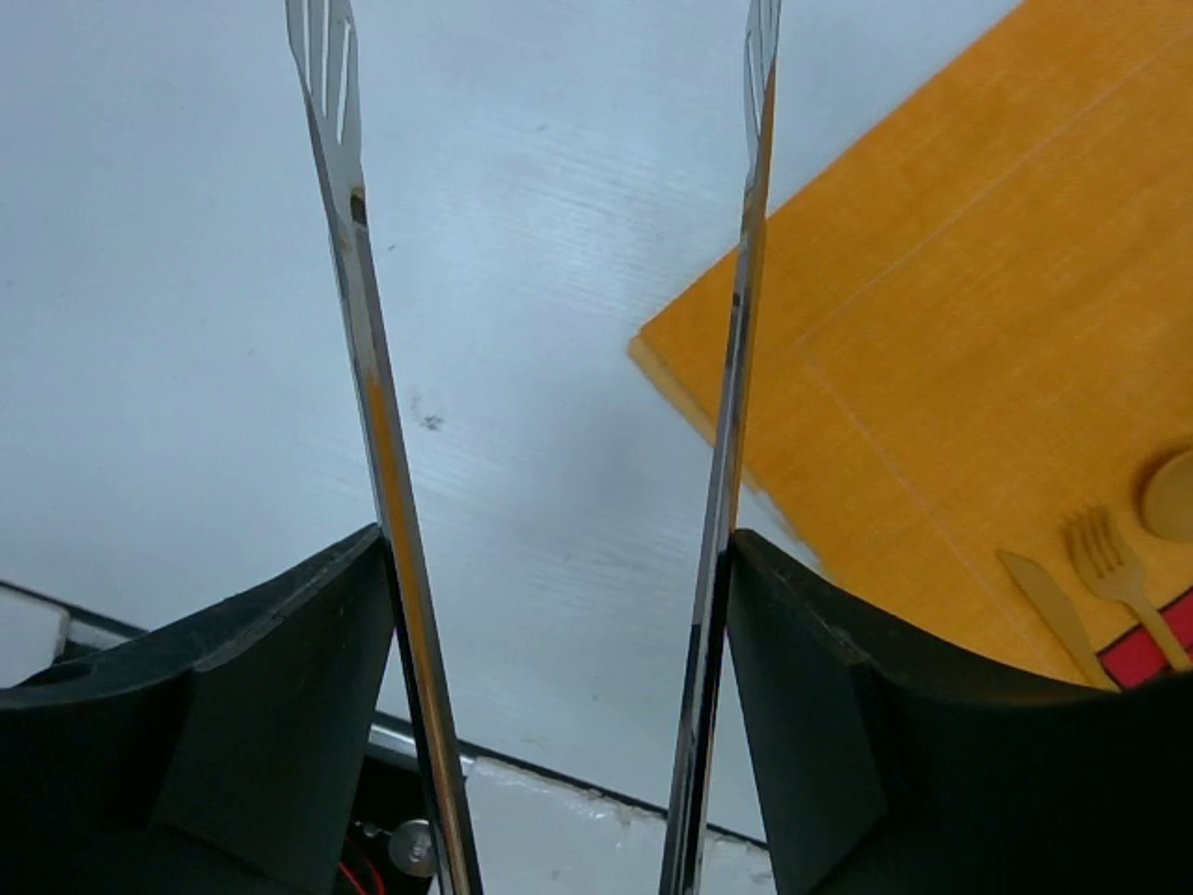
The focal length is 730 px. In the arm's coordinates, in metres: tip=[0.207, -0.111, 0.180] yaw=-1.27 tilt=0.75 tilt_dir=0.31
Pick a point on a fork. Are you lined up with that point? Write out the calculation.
Fork: at (1104, 558)
Spot straight below the gripper: (582, 447)
Gap right in the image ≈ 0.222 m
Gap up in the image ≈ -0.045 m
Image right, in the arm's axes = (cos(yaw), sin(yaw)) = (cos(-1.27), sin(-1.27)) = (0.296, -0.955)
Image up, in the arm's axes = (-sin(yaw), cos(yaw)) = (0.955, 0.296)
Move = gap right × image right + gap up × image up = 0.222 × (0.296, -0.955) + (-0.045) × (0.955, 0.296) = (0.023, -0.225) m
Goal = tip + move = (0.207, -0.111) + (0.023, -0.225) = (0.230, -0.336) m
Length of the move = √(0.023² + (-0.225)²) = 0.226 m
Lined up (within 0.02 m)? 0.226 ≥ 0.02, so no
